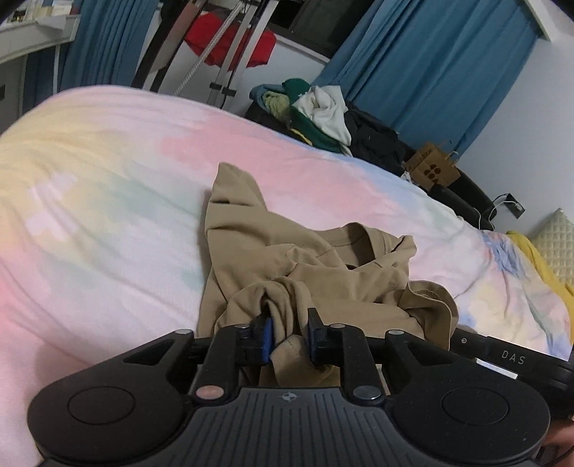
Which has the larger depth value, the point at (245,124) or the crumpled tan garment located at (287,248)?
point at (245,124)
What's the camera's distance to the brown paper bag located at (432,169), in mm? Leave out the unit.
1550
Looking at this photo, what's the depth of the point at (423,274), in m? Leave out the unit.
0.371
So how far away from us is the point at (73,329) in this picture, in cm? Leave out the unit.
11.4
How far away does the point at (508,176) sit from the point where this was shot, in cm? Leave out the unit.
134.7
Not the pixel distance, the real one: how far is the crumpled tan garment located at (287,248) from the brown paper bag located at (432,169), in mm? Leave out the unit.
1772
